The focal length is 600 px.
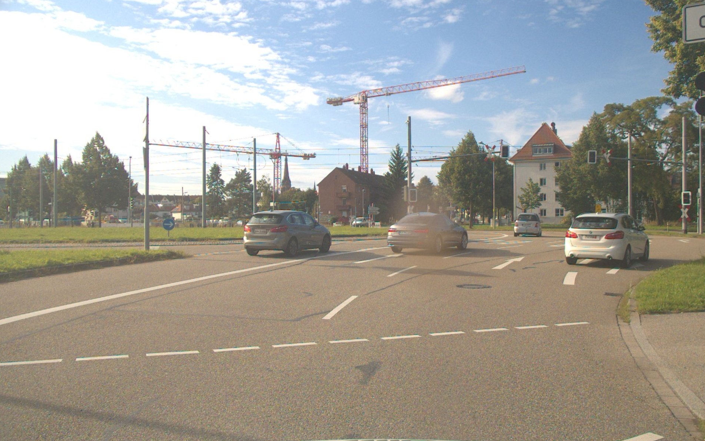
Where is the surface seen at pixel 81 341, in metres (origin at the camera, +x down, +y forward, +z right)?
(1.35, 7.05, -3.17)

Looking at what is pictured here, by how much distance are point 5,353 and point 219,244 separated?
21210 millimetres

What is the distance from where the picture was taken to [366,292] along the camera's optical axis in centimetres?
1176

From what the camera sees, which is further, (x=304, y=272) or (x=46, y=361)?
(x=304, y=272)

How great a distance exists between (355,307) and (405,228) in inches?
469

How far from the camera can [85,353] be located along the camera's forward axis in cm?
654

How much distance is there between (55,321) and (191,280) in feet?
17.3

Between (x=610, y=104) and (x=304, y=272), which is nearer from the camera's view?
(x=304, y=272)

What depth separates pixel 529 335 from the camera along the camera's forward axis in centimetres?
775

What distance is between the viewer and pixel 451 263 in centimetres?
1832

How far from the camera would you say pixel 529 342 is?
7307mm

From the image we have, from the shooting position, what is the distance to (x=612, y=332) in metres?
8.02

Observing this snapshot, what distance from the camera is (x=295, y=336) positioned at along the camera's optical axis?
752 centimetres

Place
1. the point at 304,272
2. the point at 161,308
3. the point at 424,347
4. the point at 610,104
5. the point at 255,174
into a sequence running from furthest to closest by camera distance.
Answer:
the point at 610,104 > the point at 255,174 > the point at 304,272 > the point at 161,308 > the point at 424,347

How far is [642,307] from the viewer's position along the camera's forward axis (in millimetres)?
9591

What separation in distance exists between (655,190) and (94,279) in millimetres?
62785

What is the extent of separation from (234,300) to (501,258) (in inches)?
466

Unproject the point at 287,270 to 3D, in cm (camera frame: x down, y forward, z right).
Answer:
(128, 1612, -173)

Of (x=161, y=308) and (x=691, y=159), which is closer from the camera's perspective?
(x=161, y=308)

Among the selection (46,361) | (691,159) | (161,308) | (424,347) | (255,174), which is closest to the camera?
(46,361)

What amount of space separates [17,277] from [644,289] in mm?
12959

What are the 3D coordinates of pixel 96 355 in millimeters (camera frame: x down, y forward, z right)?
(1408, 6597, -2802)

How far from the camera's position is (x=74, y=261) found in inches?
619
